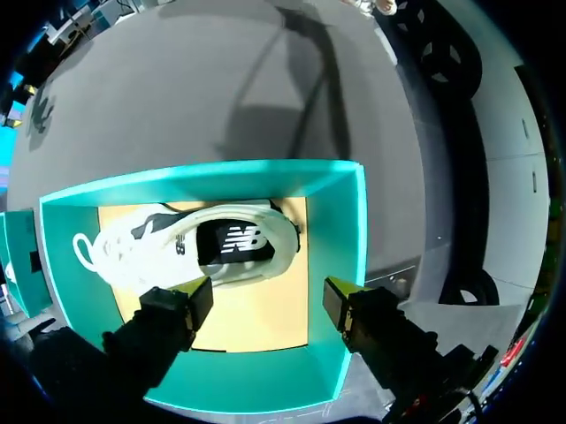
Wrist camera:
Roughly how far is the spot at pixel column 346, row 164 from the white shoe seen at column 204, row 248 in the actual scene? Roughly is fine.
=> About 0.17 m
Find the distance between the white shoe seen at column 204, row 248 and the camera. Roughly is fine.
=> About 0.20 m
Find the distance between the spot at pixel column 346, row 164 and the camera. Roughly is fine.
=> About 0.13 m
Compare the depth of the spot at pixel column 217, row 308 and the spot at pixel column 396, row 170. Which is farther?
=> The spot at pixel column 396, row 170
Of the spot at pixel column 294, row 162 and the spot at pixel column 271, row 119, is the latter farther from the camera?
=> Yep
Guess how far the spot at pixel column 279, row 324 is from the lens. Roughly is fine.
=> About 0.27 m
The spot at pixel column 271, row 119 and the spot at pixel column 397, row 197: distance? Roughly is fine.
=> About 0.26 m
